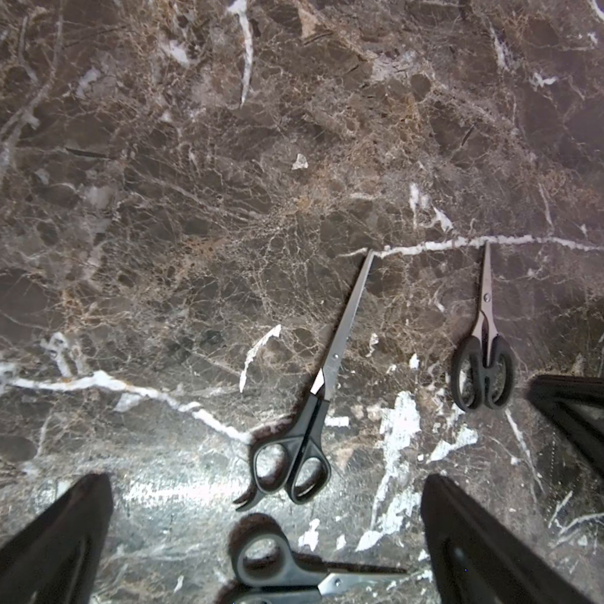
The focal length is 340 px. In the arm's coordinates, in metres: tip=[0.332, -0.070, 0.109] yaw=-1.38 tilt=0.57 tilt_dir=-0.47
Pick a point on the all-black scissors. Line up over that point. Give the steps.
All-black scissors: pixel (284, 580)
Spot straight below the gripper: (201, 394)
Error right in the picture ≈ 0.046 m
Error up in the picture ≈ -0.106 m
Picture right, in the arm's axes = (cos(yaw), sin(yaw)) = (cos(-1.38), sin(-1.38)) = (0.190, -0.982)
Picture up, in the arm's axes = (-sin(yaw), cos(yaw)) = (0.982, 0.190)
Move = error right × picture right + error up × picture up = 0.046 × (0.190, -0.982) + (-0.106) × (0.982, 0.190) = (-0.095, -0.065) m
Target = tip + move = (0.332, -0.070) + (-0.095, -0.065) = (0.237, -0.135) m
Distance to move = √((-0.095)² + (-0.065)²) = 0.115 m
Lined up to begin with (within 0.02 m)? 0.115 ≥ 0.02, so no
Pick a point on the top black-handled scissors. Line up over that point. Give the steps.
Top black-handled scissors: pixel (482, 363)
Spot straight below the gripper: (201, 394)
Error right in the picture ≈ 0.208 m
Error up in the picture ≈ 0.002 m
Picture right, in the arm's axes = (cos(yaw), sin(yaw)) = (cos(-1.38), sin(-1.38)) = (0.190, -0.982)
Picture up, in the arm's axes = (-sin(yaw), cos(yaw)) = (0.982, 0.190)
Move = error right × picture right + error up × picture up = 0.208 × (0.190, -0.982) + 0.002 × (0.982, 0.190) = (0.041, -0.204) m
Target = tip + move = (0.332, -0.070) + (0.041, -0.204) = (0.373, -0.274) m
Distance to move = √(0.041² + (-0.204)²) = 0.208 m
Lined up to begin with (within 0.02 m)? 0.208 ≥ 0.02, so no
